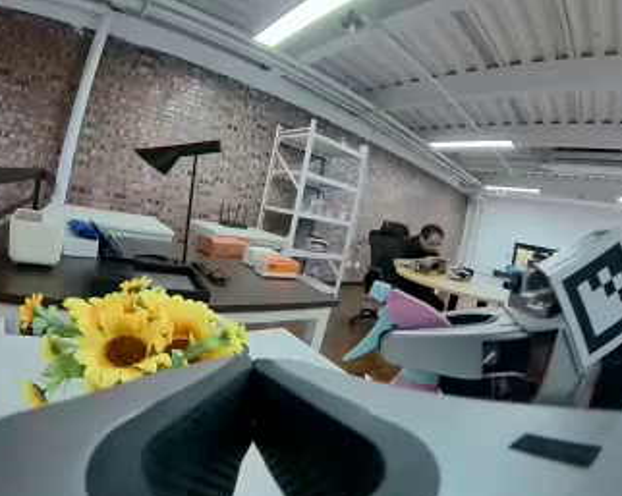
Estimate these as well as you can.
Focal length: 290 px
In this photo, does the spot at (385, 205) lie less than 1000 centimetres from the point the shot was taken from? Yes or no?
yes

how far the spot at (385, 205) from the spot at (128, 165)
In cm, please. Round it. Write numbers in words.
three hundred eighty-three centimetres

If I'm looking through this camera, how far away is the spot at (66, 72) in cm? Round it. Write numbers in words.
one hundred eighty-one centimetres

